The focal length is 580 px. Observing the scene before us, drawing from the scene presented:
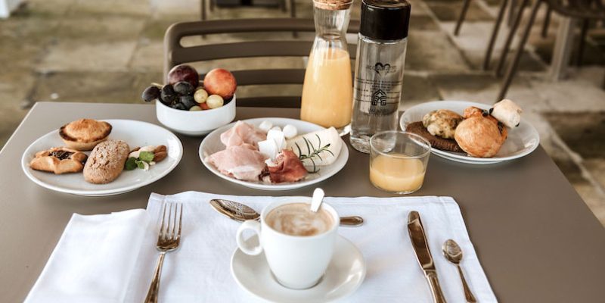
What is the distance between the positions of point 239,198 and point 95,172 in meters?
0.23

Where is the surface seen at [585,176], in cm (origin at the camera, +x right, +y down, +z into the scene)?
(114, 10, 233)

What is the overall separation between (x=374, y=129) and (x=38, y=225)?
597 millimetres

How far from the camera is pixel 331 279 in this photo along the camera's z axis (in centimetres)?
72

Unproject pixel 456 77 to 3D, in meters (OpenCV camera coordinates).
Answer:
(0.84, -0.40, 3.15)

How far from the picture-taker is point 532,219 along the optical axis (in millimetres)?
890

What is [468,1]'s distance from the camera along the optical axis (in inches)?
139

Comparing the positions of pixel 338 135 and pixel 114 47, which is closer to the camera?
pixel 338 135

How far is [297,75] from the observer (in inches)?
60.2

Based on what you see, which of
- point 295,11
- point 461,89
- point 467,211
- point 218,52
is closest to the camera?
point 467,211

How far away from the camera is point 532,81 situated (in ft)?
10.3

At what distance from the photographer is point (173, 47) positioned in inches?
57.0

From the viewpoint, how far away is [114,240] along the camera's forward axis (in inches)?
29.9

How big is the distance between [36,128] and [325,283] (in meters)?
0.71

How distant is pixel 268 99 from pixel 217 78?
0.45 meters

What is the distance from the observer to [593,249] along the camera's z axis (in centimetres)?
82

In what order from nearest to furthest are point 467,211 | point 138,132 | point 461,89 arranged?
point 467,211
point 138,132
point 461,89

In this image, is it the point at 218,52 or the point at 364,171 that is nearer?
the point at 364,171

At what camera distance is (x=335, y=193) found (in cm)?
95

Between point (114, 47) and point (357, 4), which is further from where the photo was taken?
point (357, 4)

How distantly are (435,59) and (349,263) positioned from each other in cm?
280

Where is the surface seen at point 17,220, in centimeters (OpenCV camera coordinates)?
(-41, 10, 84)

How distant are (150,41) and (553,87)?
7.50 ft
